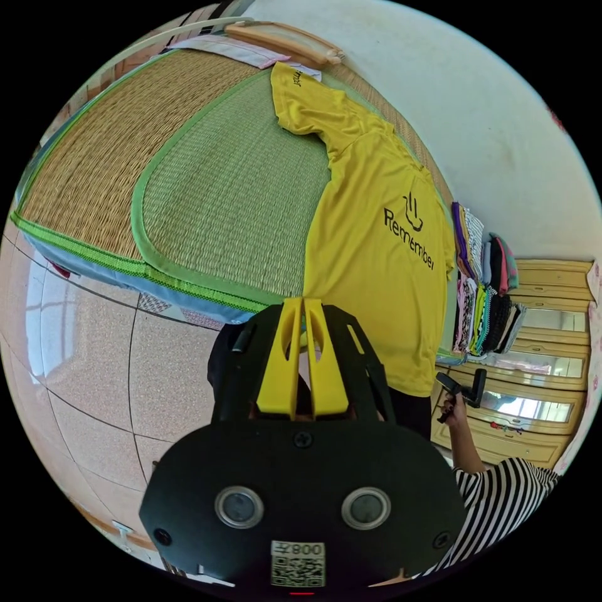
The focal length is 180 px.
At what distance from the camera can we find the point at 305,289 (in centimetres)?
20.3

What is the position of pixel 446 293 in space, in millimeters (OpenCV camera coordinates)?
(477, -38, 479)

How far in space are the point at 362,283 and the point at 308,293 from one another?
0.10m

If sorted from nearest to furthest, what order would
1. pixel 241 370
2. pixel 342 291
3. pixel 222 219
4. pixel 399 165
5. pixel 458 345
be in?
1. pixel 241 370
2. pixel 222 219
3. pixel 342 291
4. pixel 399 165
5. pixel 458 345

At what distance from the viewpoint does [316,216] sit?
209mm

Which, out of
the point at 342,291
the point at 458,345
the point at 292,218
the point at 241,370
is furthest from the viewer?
the point at 458,345

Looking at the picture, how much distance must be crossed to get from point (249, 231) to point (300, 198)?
0.09 m

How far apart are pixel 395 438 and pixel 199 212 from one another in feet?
0.70

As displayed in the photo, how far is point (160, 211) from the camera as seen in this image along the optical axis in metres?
0.12

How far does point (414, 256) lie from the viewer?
0.37 metres

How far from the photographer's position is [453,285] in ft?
2.00

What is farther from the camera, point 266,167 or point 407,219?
point 407,219

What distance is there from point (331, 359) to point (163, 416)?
822 mm

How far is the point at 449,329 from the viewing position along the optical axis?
1.955ft

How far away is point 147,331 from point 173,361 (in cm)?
14.4

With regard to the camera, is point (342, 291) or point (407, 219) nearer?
point (342, 291)

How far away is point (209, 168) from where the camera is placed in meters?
0.14

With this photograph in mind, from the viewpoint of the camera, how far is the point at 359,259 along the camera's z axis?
0.830ft

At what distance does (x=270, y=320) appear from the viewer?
0.10m

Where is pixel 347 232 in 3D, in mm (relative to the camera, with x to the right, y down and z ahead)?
(62, -104, 238)

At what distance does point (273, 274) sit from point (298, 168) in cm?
15.8

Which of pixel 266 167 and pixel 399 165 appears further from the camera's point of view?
pixel 399 165

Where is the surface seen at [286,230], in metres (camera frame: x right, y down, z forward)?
(-0.021, -0.086, 0.193)
